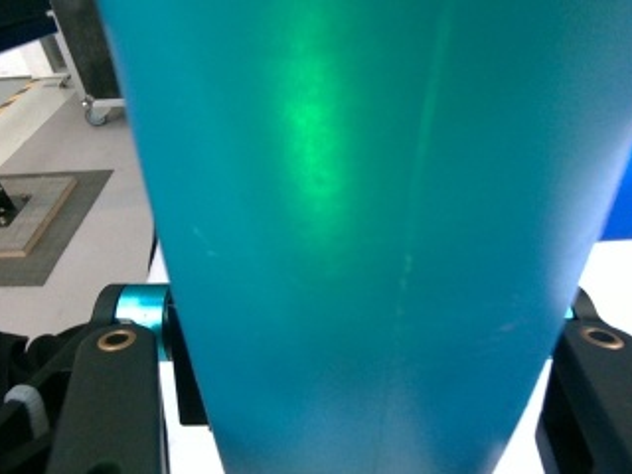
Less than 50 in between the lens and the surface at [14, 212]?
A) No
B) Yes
A) No
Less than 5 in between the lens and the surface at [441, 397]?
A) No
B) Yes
B) Yes
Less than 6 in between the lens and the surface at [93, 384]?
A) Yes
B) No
A) Yes
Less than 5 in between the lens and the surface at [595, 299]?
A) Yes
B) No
B) No
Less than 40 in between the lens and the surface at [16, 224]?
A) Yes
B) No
B) No
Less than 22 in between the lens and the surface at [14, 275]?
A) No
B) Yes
A) No
